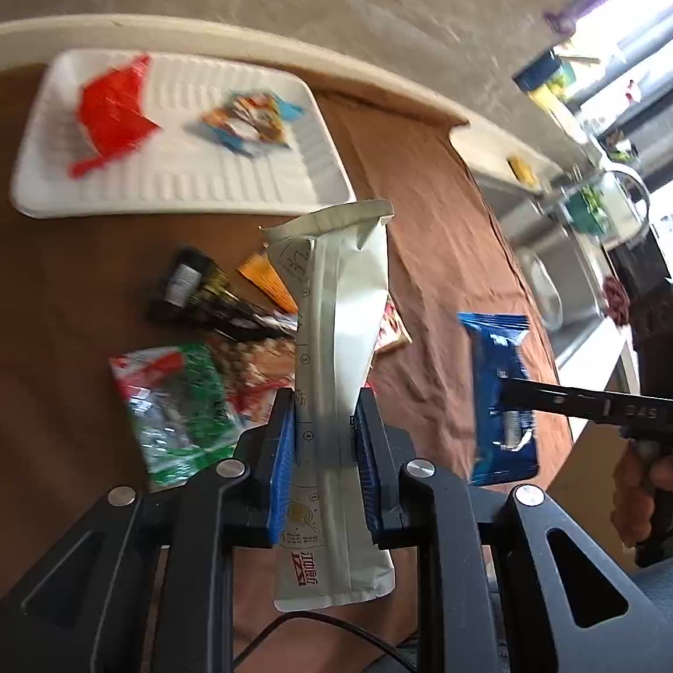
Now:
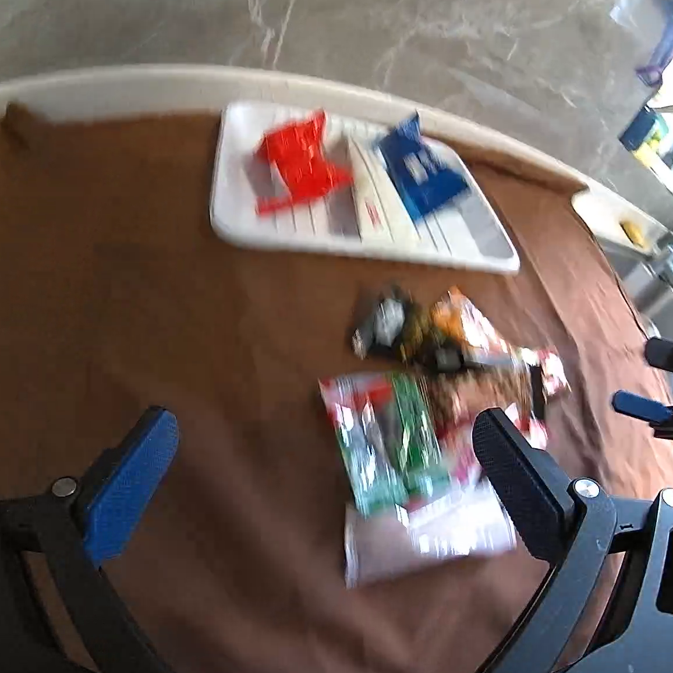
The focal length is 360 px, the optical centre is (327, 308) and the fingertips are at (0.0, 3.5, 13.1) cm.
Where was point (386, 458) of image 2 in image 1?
[184, 434]
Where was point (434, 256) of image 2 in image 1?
[255, 204]
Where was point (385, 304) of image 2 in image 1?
[178, 269]
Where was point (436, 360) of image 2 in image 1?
[232, 327]
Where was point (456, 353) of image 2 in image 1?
[256, 318]
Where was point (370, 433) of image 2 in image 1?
[166, 410]
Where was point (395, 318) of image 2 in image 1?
[187, 284]
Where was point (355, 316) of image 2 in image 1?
[161, 280]
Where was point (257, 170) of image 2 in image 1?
[74, 127]
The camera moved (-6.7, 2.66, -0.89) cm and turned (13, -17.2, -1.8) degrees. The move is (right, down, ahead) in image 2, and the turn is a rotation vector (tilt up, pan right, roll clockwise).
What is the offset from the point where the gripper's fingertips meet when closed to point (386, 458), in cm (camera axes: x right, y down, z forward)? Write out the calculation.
Same point in image 1: (184, 434)
Lens distortion: too large to triangulate
Depth by eye ≈ 19.8 cm
Right of the camera ≈ 3.4 cm
Down from the camera ≈ 8.9 cm
From the fingertips = (right, down, depth) - fingertips = (3.4, 8.9, 19.8) - (0.0, 3.5, 13.1) = (3.4, 5.4, 6.7) cm
If I closed now, would that point be between the fingertips? no
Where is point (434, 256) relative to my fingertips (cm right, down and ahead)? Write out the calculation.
Same point in image 1: (255, 204)
Lens distortion: too large to triangulate
Depth by eye ≈ 28.3 cm
Right of the camera ≈ 8.7 cm
Down from the camera ≈ -4.3 cm
From the fingertips = (right, down, depth) - fingertips = (8.7, -4.3, 28.3) - (0.0, 3.5, 13.1) = (8.7, -7.8, 15.2) cm
If I closed now, would that point be between the fingertips? no
